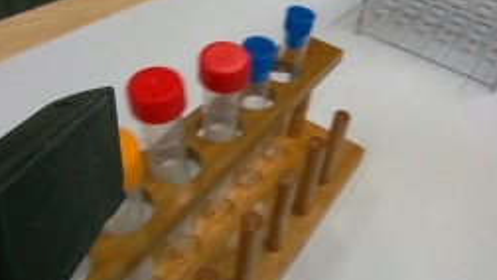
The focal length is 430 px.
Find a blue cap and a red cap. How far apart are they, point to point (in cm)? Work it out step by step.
Blue cap: pixel (259, 44), depth ≈ 20.1 cm
Red cap: pixel (156, 87), depth ≈ 15.1 cm
Difference across the image ≈ 3.9 cm
Depth difference = 20.1 − 15.1 = 5.0 cm
Total distance = √(difference across the image² + depth difference²) = √(3.9² + 5.0²) = 6.3 cm
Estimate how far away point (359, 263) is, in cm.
25.2
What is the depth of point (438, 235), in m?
0.274
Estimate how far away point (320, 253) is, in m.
0.254
